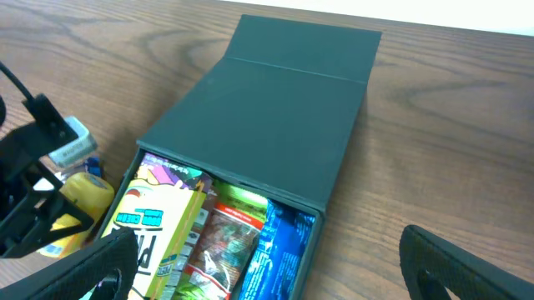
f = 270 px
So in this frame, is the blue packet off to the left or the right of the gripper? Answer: right
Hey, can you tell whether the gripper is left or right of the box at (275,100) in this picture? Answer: left
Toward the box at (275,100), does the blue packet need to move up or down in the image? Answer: up
